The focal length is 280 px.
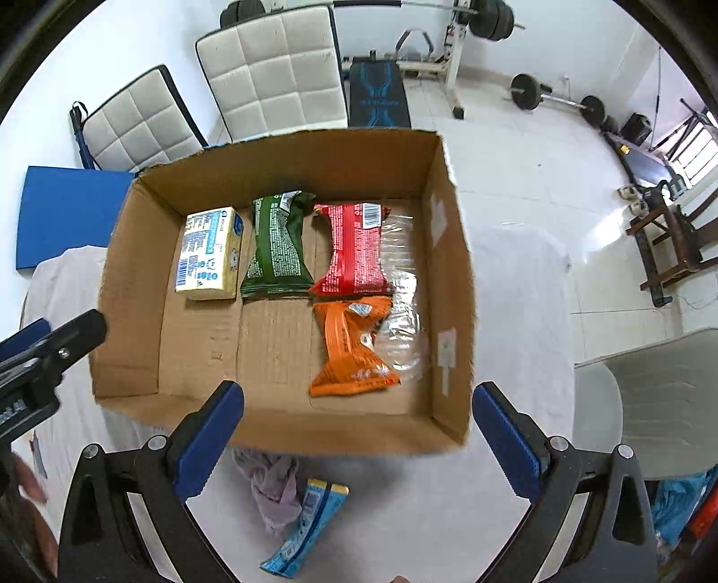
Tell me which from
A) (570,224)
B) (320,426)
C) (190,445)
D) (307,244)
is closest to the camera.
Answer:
(190,445)

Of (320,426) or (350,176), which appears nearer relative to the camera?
(320,426)

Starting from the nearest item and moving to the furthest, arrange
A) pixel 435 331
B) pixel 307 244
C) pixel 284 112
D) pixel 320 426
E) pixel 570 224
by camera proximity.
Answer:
pixel 320 426 → pixel 435 331 → pixel 307 244 → pixel 284 112 → pixel 570 224

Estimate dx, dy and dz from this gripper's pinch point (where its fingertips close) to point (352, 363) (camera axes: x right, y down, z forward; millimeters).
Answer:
(-3, 11, 86)

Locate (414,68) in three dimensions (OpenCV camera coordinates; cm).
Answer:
(37.4, -148.8, 126.0)

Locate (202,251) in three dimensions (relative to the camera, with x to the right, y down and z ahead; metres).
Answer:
(-0.155, -0.052, 0.246)

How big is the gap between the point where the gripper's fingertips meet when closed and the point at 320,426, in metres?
0.108

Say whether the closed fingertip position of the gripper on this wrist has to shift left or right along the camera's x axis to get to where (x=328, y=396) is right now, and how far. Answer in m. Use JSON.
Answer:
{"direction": "left", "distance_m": 0.027}

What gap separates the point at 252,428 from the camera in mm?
191

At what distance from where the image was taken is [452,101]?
1253 millimetres

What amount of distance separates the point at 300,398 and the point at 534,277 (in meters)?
0.290

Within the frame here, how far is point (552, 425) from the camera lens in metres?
0.232

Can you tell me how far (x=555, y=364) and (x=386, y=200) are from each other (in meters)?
0.270

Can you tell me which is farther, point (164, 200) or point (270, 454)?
point (164, 200)

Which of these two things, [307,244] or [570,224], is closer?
[307,244]

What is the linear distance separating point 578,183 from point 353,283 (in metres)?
1.703

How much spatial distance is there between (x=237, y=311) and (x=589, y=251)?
4.971ft

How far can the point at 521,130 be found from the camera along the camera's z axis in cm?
121.8

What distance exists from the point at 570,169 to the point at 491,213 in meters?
0.801

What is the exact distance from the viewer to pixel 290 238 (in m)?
0.261

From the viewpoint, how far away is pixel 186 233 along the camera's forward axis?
0.255 metres

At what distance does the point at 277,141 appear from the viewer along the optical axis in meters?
0.210

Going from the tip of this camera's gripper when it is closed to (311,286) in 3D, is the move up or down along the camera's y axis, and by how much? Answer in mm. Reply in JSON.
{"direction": "up", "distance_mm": 53}

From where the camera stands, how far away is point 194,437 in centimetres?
6.6

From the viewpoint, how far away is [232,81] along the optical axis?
0.544 m

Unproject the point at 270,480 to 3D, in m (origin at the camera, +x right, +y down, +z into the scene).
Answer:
(-0.080, 0.167, 0.214)

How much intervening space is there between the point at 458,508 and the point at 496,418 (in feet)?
0.757
